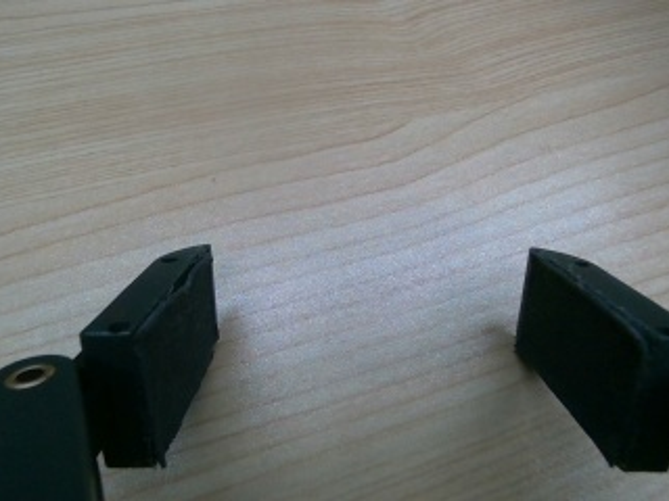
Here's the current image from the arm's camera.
How far off is the spot at (251, 268) from the spot at (617, 155), in centimetres? A rough figure will do. Just the number.
Answer: 11
How far off is the spot at (638, 78) from the spot at (103, 410), in centimetres? A rough figure will do. Just the number.
Answer: 18
How far off is the spot at (465, 255) from the spot at (345, 424), in centimetres? A rough figure will do. Just the number.
Answer: 5
Find the distance between the spot at (465, 255) and the camera. Measure in centimetres. A rough figure will do. Just the number.
Answer: 12
